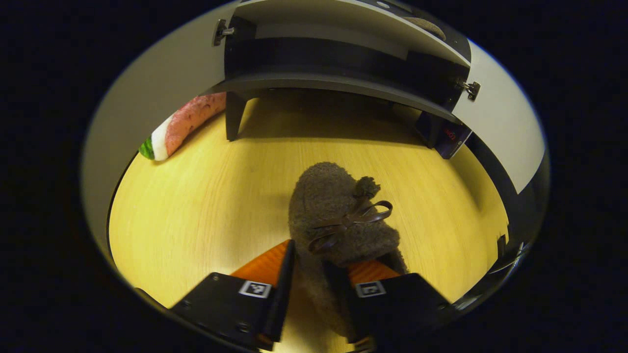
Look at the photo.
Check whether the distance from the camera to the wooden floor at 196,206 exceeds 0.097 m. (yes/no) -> Yes
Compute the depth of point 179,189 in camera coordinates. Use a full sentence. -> The distance from the camera to point 179,189 is 0.149 m.
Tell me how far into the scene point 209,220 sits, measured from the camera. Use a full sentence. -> Seen from the camera, point 209,220 lies at a depth of 0.134 m.
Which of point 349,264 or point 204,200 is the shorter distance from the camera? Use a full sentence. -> When point 349,264 and point 204,200 are compared by distance to the camera, the closer is point 349,264.
